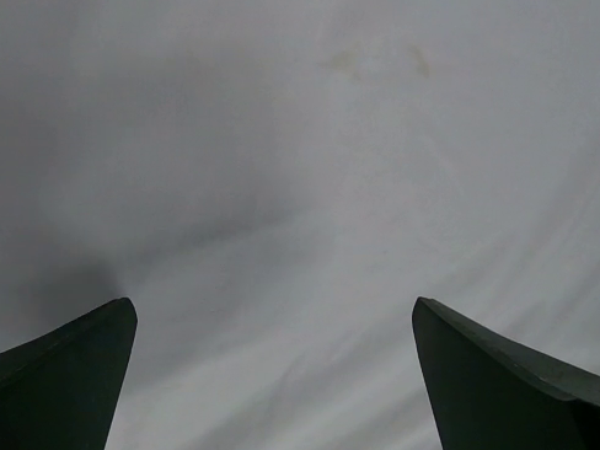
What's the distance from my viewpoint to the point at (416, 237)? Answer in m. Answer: 0.210 metres
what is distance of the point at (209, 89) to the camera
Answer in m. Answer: 0.144 metres
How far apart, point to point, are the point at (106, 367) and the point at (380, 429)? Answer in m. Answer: 0.166 metres
